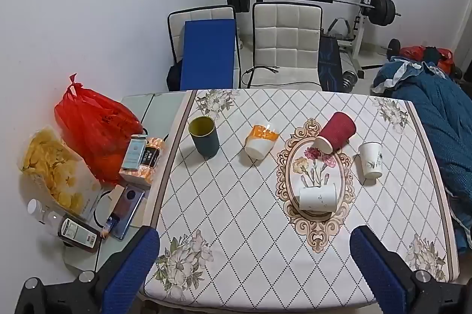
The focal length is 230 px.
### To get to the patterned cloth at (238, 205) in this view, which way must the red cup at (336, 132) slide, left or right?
left

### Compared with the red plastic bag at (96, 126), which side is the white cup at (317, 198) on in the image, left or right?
right

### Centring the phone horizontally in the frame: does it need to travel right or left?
right

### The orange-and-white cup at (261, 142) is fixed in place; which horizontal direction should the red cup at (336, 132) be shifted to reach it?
left

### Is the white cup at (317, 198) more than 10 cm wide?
no

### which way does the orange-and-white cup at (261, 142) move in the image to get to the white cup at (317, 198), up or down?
down

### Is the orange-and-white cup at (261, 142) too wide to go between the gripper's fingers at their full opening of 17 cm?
no

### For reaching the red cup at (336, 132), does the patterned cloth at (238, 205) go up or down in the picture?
up

